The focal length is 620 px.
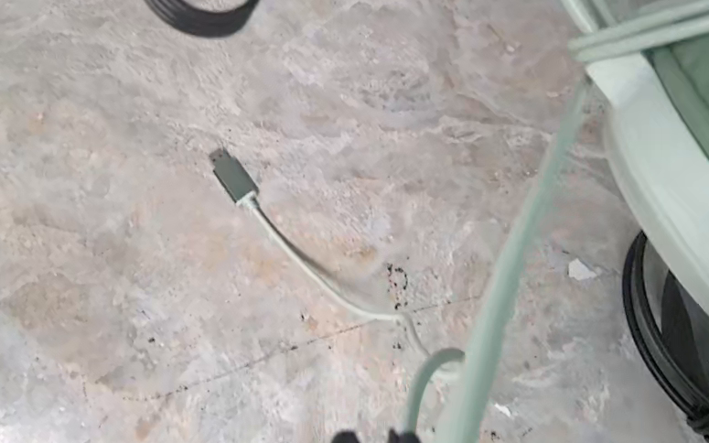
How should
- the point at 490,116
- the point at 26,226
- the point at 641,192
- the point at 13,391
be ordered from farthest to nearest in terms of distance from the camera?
the point at 490,116, the point at 26,226, the point at 13,391, the point at 641,192

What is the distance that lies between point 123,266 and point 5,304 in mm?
81

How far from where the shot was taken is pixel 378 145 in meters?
0.503

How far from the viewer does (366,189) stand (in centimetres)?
49.0

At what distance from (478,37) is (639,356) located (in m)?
0.273

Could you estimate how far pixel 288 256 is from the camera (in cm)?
47.2

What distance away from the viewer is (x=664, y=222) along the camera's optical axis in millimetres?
181

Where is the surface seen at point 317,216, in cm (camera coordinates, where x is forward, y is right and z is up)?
(48.2, -2.7, 0.6)

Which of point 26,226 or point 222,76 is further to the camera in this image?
point 222,76

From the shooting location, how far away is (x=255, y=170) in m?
0.493

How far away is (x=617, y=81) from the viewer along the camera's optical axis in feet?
0.603

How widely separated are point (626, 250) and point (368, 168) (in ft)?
0.679

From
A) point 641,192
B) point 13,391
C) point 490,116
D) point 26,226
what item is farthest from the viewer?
point 490,116

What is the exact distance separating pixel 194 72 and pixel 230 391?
0.797 ft

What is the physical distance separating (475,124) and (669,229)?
0.341 metres

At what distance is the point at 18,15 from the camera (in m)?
0.532

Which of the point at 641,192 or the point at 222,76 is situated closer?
the point at 641,192

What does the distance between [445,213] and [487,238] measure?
0.036 m

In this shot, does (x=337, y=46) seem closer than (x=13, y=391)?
No

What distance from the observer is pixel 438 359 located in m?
0.414

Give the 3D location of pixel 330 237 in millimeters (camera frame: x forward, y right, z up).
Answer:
(478, -17, -8)

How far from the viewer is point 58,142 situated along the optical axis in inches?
19.54

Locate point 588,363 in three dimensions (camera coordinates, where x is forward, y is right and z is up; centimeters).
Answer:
(45.4, 16.6, -9.0)
